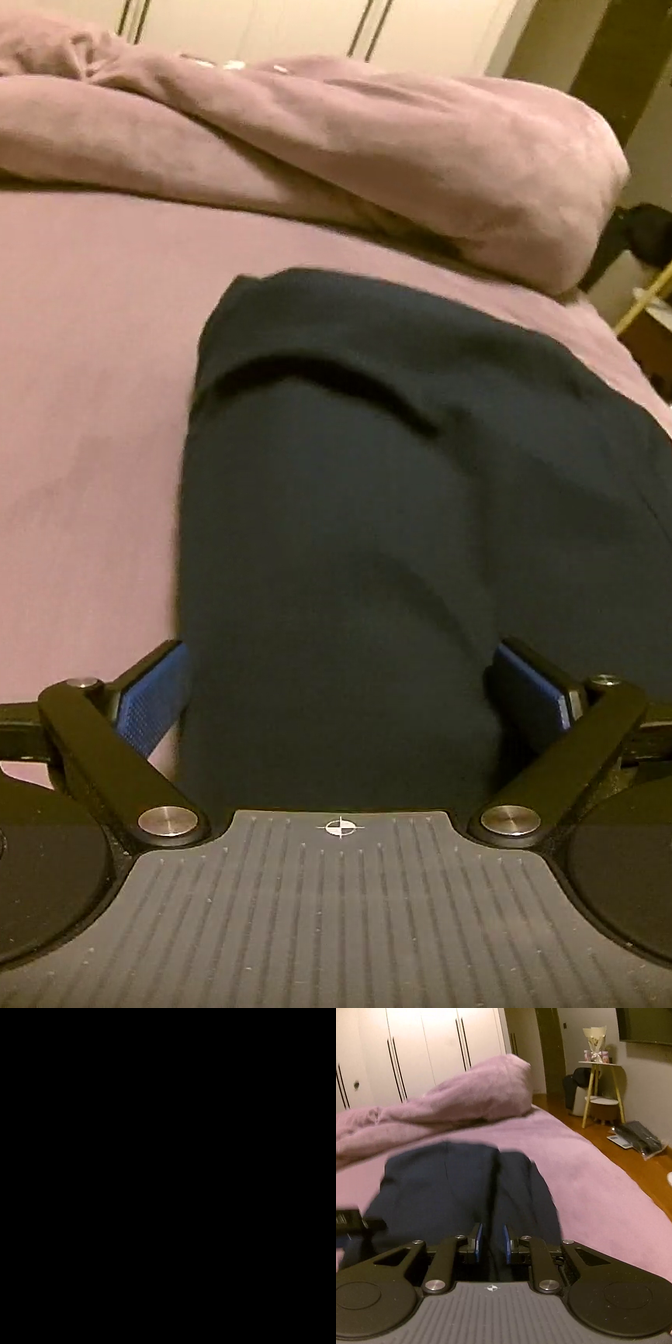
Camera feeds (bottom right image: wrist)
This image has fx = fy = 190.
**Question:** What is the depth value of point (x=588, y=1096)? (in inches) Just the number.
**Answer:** 66.5

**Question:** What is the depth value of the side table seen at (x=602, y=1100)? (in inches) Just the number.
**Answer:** 67.7

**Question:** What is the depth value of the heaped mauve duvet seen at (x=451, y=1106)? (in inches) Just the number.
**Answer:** 25.4

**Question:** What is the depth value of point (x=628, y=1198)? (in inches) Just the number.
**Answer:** 10.9

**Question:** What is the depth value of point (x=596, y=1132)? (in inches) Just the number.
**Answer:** 68.7

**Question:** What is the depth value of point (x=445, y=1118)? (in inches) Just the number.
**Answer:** 26.8

